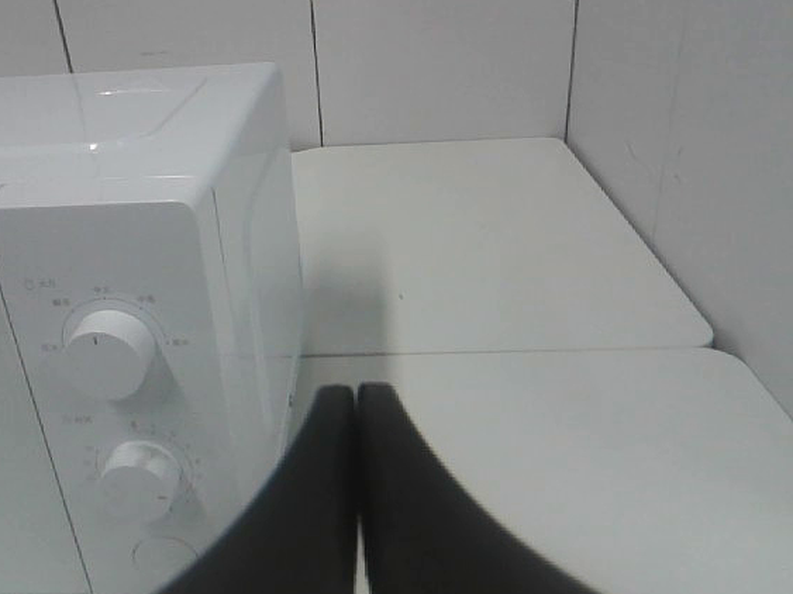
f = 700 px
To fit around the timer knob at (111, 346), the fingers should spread 3.5 cm.
